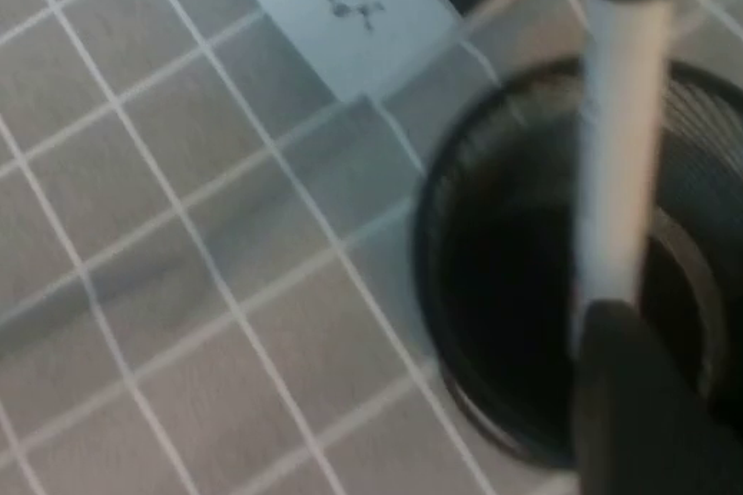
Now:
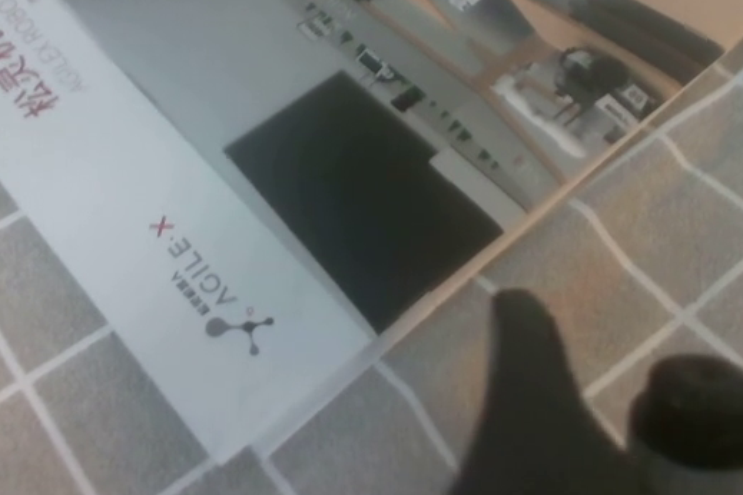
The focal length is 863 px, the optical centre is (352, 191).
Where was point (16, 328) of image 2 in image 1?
[195, 9]
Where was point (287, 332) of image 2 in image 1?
[392, 14]
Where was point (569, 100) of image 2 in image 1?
out of view
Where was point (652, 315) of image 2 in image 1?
[688, 7]
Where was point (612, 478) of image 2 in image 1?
on the gripper
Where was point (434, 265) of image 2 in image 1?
out of view
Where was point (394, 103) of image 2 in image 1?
out of view
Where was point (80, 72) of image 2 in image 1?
out of view
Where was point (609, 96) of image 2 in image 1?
out of view
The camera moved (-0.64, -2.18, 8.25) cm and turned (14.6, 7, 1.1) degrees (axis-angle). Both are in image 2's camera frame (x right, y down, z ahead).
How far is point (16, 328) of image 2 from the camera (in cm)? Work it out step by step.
Match in image 1: (195, 9)
Lens distortion: small
With the camera's turn undone = (195, 9) rotated by (-14.6, -7, -1.1) degrees = (86, 234)
Parallax in y = 234 - 328 = -94 px
Pixels from centre = 234 - 191 = 43 px
Depth = (focal length · move down - pixels from centre · move ahead) / parallax = (863 · (-2.18) - 43 · 8.25) / (-94) = (-1881.34 - 354.75) / (-94) = -2236.09 / (-94) = 23.8 cm
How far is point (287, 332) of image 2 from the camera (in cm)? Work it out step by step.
Match in image 1: (392, 14)
Lens distortion: small
With the camera's turn undone = (392, 14) rotated by (-14.6, -7, -1.1) degrees = (285, 237)
Parallax in y = 237 - 332 = -95 px
Pixels from centre = 237 - 191 = 46 px
Depth = (focal length · move down - pixels from centre · move ahead) / parallax = (863 · (-2.18) - 46 · 8.25) / (-95) = (-1881.34 - 379.5) / (-95) = -2260.84 / (-95) = 23.8 cm
